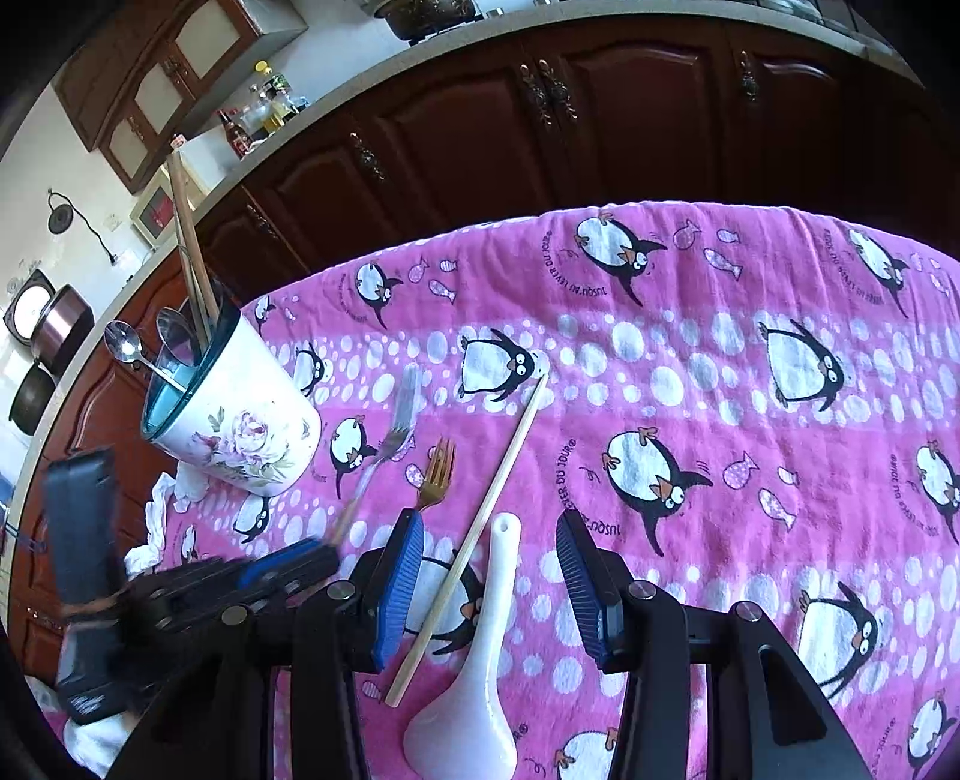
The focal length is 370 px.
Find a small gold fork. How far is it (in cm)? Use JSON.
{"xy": [435, 486], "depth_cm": 20.6}
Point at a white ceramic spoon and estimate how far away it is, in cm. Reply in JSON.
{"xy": [465, 721], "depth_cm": 12.1}
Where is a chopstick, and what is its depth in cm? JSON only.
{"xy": [451, 581], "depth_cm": 17.0}
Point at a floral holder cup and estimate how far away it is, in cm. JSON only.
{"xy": [241, 423], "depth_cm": 20.3}
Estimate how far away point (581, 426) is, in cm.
19.0
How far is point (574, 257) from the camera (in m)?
0.21
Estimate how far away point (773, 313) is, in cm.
15.5
